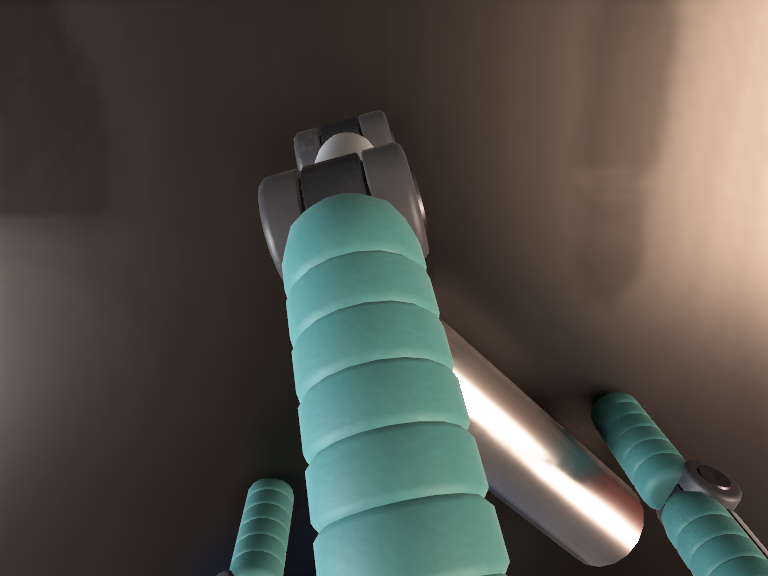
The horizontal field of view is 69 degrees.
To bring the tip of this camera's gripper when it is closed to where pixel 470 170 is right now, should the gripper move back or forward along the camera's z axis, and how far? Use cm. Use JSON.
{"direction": "back", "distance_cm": 2.3}

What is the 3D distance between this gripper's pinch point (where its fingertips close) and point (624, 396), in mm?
69

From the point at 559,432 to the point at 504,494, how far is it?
2.5 centimetres

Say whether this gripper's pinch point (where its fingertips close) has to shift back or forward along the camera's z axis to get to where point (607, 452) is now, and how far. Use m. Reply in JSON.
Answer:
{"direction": "forward", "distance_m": 0.021}

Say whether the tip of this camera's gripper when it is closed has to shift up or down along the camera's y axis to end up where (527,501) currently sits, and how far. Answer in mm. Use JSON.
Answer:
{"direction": "down", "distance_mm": 36}

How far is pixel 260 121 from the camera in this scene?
14.2 centimetres

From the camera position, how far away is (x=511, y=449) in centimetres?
15.4

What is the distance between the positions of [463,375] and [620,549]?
0.082m

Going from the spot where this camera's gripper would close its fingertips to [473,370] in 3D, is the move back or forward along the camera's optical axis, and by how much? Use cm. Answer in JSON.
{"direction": "back", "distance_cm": 2.4}

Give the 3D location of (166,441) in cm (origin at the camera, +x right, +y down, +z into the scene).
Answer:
(-7.1, 5.0, 18.2)

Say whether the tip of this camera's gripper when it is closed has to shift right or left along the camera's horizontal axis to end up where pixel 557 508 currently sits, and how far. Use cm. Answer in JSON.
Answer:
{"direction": "right", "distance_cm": 4.1}

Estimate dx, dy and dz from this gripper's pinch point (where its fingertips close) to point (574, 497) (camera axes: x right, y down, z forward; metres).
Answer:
(0.046, 0.035, -0.011)

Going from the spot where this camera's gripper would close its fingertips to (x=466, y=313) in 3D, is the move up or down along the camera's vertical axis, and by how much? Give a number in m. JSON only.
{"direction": "up", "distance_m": 0.018}

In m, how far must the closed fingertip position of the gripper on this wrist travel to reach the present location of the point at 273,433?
0.052

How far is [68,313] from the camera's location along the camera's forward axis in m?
0.161

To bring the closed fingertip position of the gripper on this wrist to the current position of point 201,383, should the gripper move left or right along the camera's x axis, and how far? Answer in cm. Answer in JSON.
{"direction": "left", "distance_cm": 6.7}

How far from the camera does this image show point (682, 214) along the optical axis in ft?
0.523

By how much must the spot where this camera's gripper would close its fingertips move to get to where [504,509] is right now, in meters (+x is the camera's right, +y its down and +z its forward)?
(0.034, 0.055, 0.029)

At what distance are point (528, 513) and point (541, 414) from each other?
3.1 cm

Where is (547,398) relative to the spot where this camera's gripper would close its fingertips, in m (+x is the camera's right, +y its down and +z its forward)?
(0.044, 0.010, 0.010)
